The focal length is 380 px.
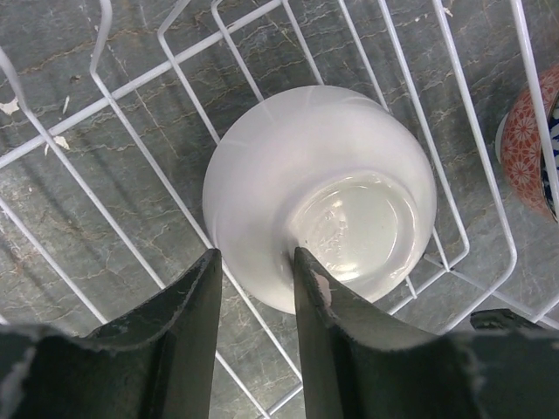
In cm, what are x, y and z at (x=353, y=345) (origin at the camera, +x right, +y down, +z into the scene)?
(1.2, 2.2, 6.1)

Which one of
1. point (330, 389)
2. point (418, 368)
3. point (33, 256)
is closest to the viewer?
point (418, 368)

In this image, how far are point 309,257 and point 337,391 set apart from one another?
68 mm

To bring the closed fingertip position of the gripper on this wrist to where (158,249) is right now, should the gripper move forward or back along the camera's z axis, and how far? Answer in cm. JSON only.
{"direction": "forward", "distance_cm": 5.1}

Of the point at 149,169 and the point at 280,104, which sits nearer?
the point at 280,104

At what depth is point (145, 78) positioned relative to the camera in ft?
0.530

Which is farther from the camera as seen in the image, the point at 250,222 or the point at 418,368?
the point at 250,222

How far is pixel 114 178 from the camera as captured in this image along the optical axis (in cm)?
18.4

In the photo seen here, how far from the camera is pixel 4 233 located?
0.170 metres

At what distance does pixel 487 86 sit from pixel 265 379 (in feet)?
0.816

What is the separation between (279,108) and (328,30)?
86 mm

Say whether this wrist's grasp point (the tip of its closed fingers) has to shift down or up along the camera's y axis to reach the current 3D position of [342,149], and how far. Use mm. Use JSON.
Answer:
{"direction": "up", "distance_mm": 42}

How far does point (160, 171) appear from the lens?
0.192 m

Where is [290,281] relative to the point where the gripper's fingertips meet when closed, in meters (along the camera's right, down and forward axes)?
(0.014, 0.010, 0.006)

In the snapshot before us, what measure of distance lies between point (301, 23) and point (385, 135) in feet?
0.312

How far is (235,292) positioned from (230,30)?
141 mm

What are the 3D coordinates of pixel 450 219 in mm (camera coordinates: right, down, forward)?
(123, 7, 278)

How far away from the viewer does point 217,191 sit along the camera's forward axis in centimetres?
15.4

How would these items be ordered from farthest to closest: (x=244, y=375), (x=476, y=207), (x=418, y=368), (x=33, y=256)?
(x=476, y=207) → (x=244, y=375) → (x=33, y=256) → (x=418, y=368)

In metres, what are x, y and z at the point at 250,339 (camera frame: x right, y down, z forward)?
(-0.018, 0.080, 0.233)

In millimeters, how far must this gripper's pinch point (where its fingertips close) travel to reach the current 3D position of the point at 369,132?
66

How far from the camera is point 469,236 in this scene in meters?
0.288

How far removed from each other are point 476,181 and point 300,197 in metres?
0.195

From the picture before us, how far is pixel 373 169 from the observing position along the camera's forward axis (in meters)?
0.145

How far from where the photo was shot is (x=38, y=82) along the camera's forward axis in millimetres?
163

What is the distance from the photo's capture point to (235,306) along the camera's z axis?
224mm

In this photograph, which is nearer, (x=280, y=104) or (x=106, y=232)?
(x=280, y=104)
